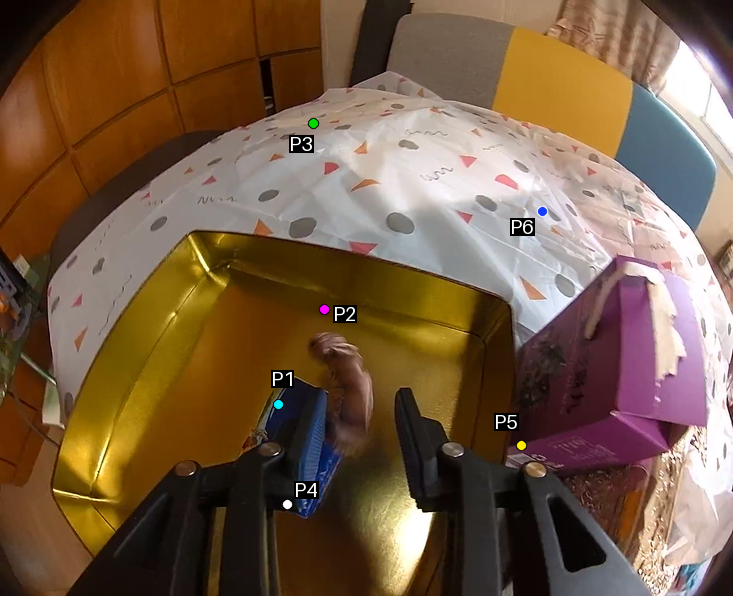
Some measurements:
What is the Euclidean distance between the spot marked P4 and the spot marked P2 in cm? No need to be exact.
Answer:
Approximately 18 centimetres.
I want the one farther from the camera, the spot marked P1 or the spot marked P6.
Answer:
The spot marked P6.
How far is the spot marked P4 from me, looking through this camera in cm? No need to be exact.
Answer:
Approximately 6 centimetres.
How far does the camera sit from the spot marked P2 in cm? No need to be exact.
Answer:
Approximately 23 centimetres.
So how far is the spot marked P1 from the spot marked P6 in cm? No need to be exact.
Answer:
Approximately 42 centimetres.
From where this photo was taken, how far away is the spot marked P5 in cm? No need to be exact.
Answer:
Approximately 13 centimetres.
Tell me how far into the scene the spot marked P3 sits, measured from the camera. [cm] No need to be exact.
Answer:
Approximately 48 centimetres.
